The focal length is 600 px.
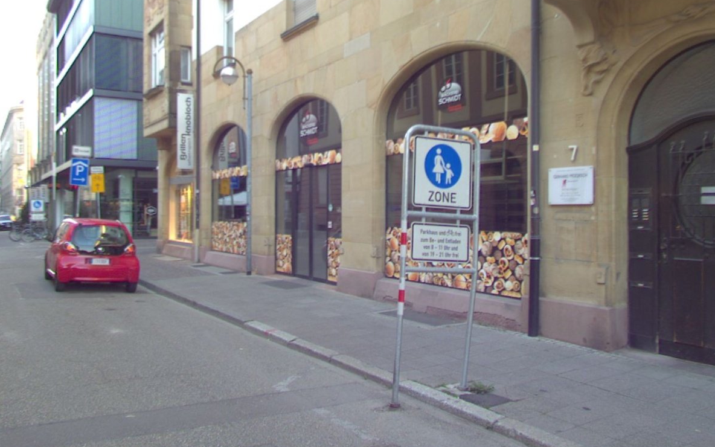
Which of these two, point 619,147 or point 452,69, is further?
point 452,69

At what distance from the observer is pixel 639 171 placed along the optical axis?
21.6ft

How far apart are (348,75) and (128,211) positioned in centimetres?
2458

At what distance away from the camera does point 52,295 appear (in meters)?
11.0

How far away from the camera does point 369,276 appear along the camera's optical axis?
1002cm

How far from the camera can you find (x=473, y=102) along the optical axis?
524 centimetres

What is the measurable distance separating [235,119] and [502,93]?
646cm

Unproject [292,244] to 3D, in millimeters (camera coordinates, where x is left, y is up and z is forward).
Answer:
(1404, -438, 12777)

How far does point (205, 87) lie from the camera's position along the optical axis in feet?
54.3

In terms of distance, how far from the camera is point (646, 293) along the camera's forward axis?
6.54 metres

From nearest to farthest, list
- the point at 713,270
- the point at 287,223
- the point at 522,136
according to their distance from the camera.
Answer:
1. the point at 713,270
2. the point at 522,136
3. the point at 287,223

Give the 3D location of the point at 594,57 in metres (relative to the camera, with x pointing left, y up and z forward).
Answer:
(-2.44, 1.69, 6.57)

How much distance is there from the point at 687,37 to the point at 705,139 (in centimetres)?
96

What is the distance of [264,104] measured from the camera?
13388mm

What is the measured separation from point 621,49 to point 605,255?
2065 millimetres

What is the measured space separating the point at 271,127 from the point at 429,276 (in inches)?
224

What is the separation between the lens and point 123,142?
3105 cm

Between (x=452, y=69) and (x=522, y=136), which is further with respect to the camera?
(x=452, y=69)

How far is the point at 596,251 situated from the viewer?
6.72m

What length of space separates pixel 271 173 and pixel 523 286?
713cm

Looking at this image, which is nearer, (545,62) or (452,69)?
(545,62)

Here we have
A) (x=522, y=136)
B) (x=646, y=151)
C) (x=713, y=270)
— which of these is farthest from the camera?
(x=522, y=136)

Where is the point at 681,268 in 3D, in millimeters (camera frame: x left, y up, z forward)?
(-3126, -420, 6312)
